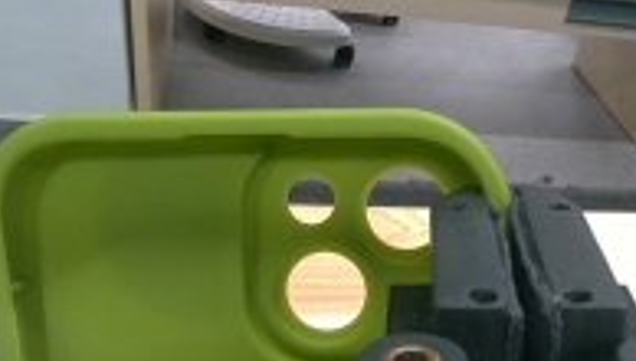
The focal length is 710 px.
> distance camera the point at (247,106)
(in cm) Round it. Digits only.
168
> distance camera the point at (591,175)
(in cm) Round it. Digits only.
157
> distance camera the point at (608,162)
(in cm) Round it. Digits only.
163
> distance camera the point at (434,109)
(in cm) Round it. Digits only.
175
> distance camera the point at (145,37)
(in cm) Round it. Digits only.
132
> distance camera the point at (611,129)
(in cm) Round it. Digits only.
176
